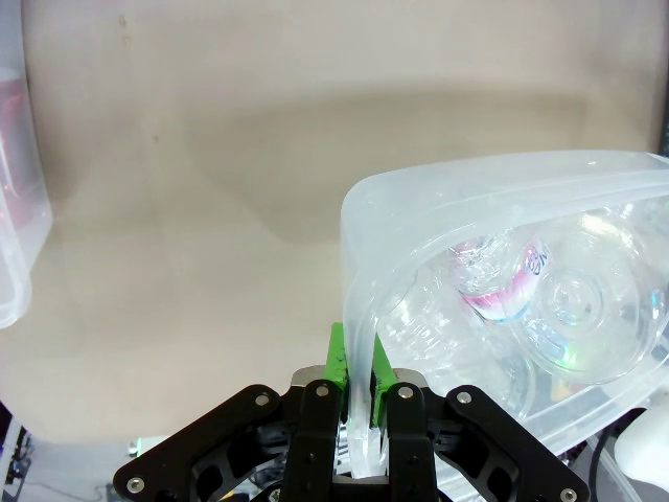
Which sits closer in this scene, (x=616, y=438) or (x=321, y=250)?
(x=321, y=250)

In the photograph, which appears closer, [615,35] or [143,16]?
[143,16]

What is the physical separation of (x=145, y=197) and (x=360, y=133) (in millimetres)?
171

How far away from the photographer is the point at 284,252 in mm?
315

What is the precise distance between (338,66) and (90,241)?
9.35 inches

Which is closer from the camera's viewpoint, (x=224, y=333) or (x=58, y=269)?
(x=58, y=269)

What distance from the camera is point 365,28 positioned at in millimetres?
237

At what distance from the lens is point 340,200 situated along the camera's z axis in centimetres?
30.2

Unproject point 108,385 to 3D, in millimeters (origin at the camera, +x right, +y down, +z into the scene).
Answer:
(-245, 140, 344)

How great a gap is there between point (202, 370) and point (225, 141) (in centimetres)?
23.2

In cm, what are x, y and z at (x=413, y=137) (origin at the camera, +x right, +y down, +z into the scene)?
(6.3, -9.5, 28.9)

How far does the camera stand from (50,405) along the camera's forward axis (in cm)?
34.2

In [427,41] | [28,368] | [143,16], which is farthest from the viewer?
[28,368]

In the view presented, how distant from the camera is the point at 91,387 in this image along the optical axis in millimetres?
341

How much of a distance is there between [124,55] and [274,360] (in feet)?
1.01

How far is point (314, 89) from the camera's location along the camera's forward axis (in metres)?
0.25

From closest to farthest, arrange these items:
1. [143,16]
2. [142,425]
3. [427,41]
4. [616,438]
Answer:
1. [143,16]
2. [427,41]
3. [142,425]
4. [616,438]

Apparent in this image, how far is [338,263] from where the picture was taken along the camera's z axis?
13.07 inches

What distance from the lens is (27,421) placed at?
1.140ft

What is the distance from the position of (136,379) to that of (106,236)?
0.549 feet

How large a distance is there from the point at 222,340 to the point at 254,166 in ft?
0.56

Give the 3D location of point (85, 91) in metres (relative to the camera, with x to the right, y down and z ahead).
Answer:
(-0.177, -0.117, 0.210)

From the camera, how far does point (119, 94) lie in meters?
0.22
